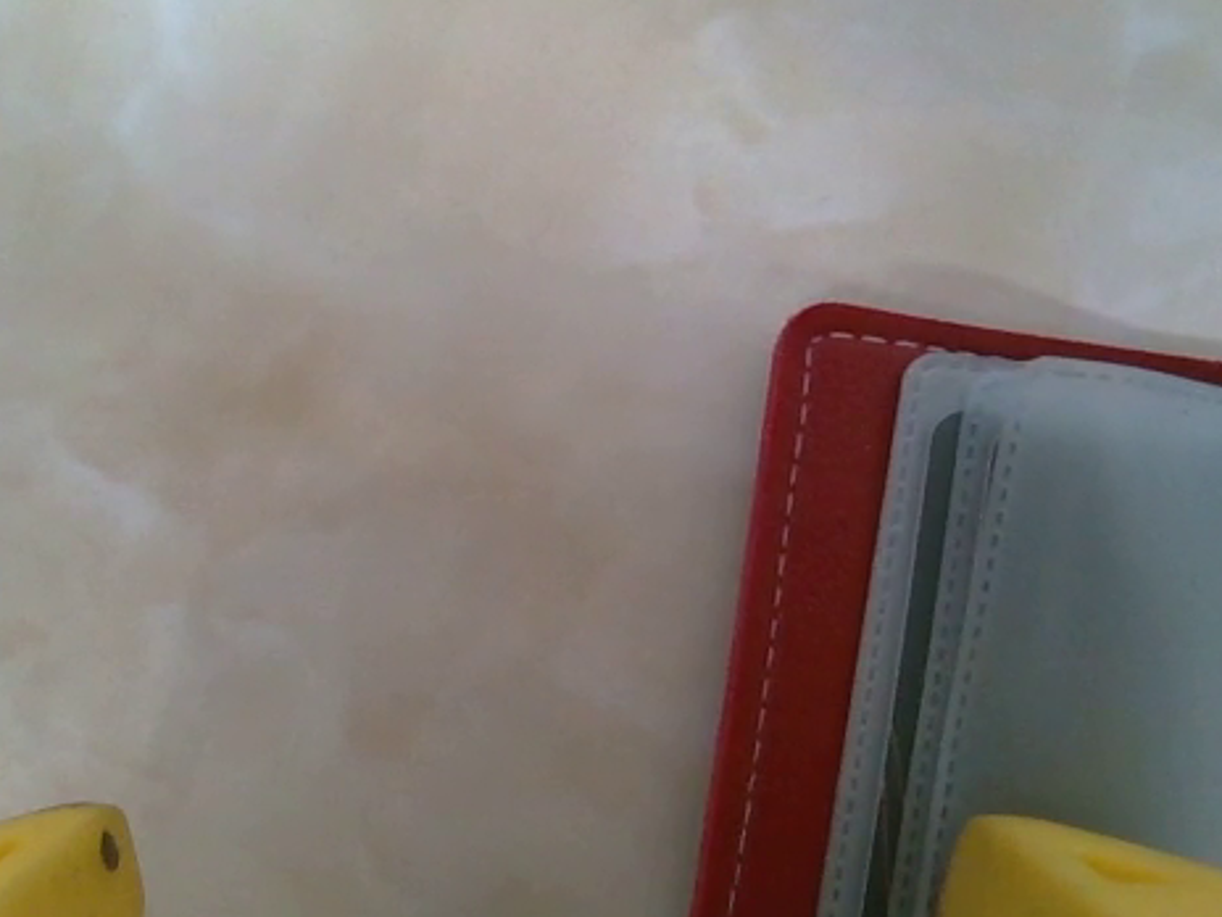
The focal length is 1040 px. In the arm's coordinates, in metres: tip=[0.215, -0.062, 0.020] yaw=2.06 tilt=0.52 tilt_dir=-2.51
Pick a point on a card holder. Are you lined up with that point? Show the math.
Card holder: at (1144, 615)
Spot straight below the gripper: (556, 826)
Gap right in the image ~ 0.054 m
Gap up in the image ~ 0.023 m
Image right, in the arm's axes = (cos(yaw), sin(yaw)) = (cos(2.06), sin(2.06)) = (-0.470, 0.883)
Image up, in the arm's axes = (-sin(yaw), cos(yaw)) = (-0.883, -0.470)
Move = gap right * image right + gap up * image up = 0.054 * (-0.470, 0.883) + 0.023 * (-0.883, -0.470) = (-0.046, 0.037) m
Goal = tip + move = (0.215, -0.062) + (-0.046, 0.037) = (0.169, -0.025) m
Length of the move = sqrt((-0.046)**2 + 0.037**2) = 0.059 m
Lined up (within 0.02 m)? 0.059 >= 0.02, so no
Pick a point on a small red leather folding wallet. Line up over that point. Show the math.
Small red leather folding wallet: at (846, 359)
Spot straight below the gripper: (556, 826)
Gap right in the image ~ 0.029 m
Gap up in the image ~ 0.048 m
Image right, in the arm's axes = (cos(yaw), sin(yaw)) = (cos(2.06), sin(2.06)) = (-0.470, 0.883)
Image up, in the arm's axes = (-sin(yaw), cos(yaw)) = (-0.883, -0.470)
Move = gap right * image right + gap up * image up = 0.029 * (-0.470, 0.883) + 0.048 * (-0.883, -0.470) = (-0.056, 0.003) m
Goal = tip + move = (0.215, -0.062) + (-0.056, 0.003) = (0.159, -0.059) m
Length of the move = sqrt((-0.056)**2 + 0.003**2) = 0.056 m
Lined up before moving (within 0.02 m)? 0.056 >= 0.02, so no
